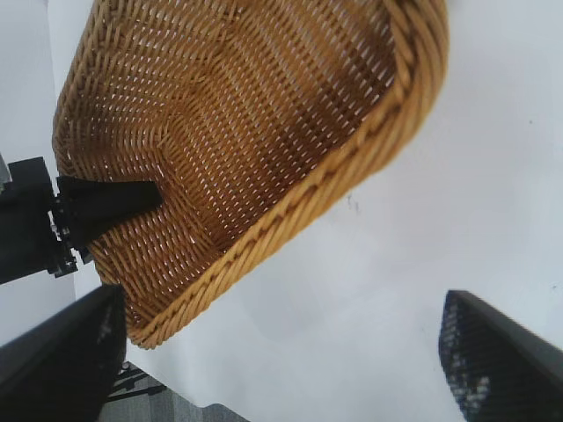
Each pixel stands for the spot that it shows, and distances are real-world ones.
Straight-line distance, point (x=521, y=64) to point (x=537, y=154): 49 millimetres.
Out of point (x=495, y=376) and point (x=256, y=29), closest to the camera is point (x=495, y=376).
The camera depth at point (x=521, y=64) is 239 millimetres.
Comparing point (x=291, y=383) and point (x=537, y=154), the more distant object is point (x=291, y=383).
